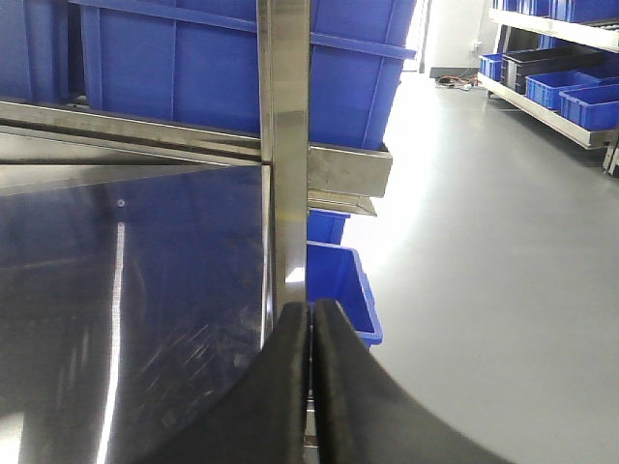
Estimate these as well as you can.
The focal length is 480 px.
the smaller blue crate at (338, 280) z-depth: 1.27 m
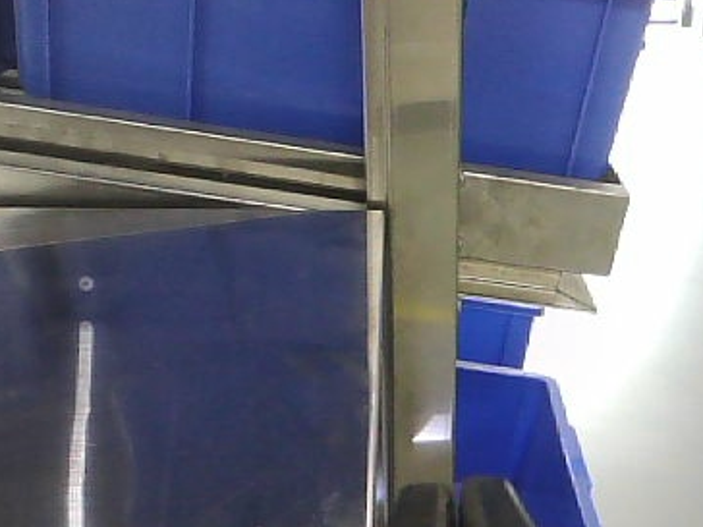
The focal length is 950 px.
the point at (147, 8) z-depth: 0.71 m
